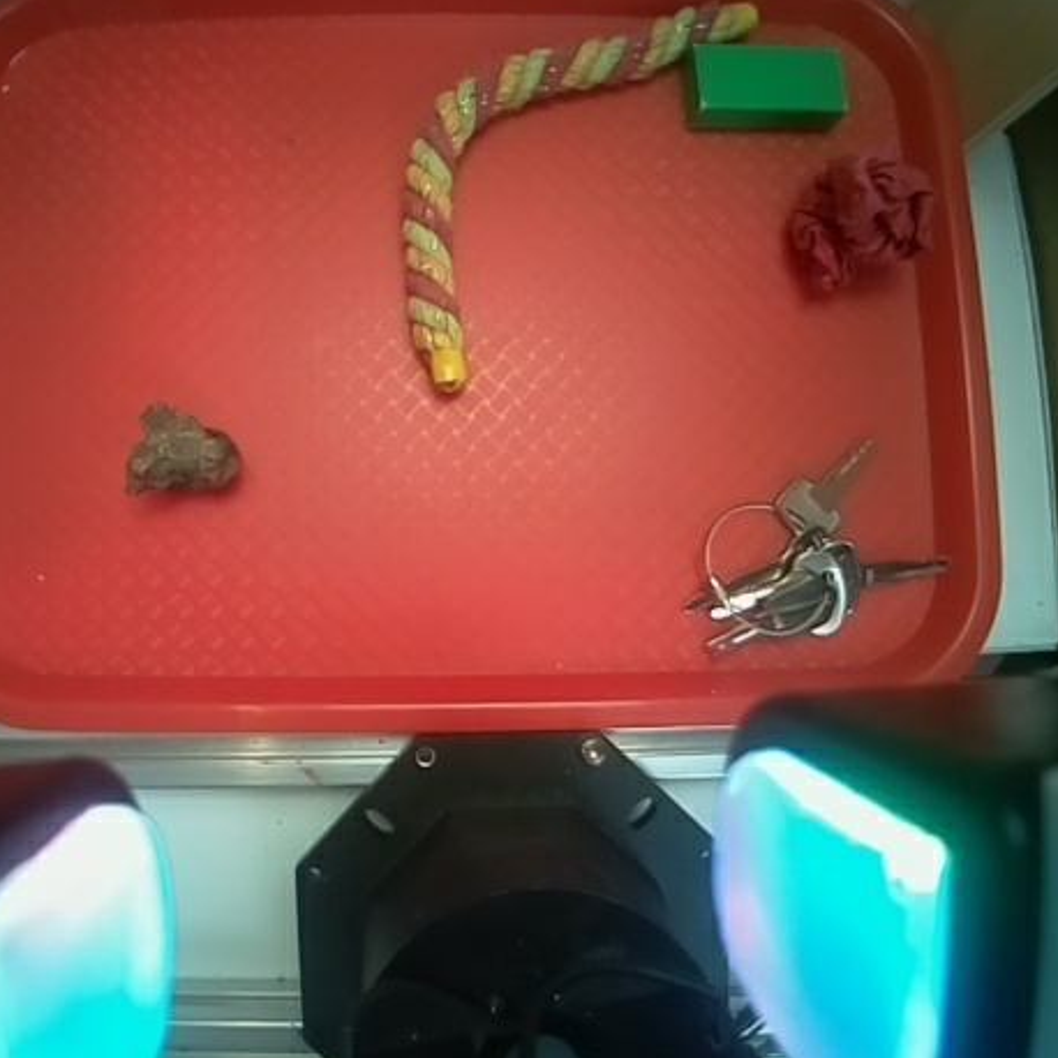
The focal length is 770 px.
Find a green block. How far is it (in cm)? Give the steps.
Location: (763, 86)
Endpoints: (768, 45), (768, 128)
Apparent size = 128 − 45 = 83 px
Real size ≈ 3.3 cm
Distance = focal length × real size ÷ apparent size = 770 × 3.3 ÷ 83 = 30.6 cm
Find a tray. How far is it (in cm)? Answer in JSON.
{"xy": [169, 250], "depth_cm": 29.0}
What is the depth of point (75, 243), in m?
0.289
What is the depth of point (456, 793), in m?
0.262
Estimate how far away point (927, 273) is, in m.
0.294
